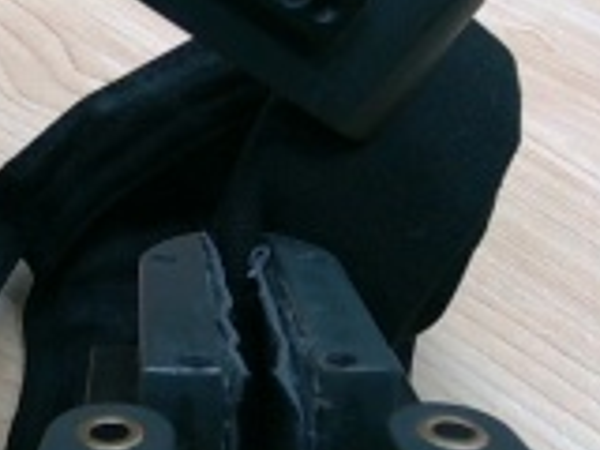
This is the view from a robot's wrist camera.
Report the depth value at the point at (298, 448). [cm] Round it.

8 cm.

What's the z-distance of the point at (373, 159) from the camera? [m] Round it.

0.12 m.

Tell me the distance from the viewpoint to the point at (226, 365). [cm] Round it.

8 cm.

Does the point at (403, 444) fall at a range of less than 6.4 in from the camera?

Yes.

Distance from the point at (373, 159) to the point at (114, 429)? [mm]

67 mm.

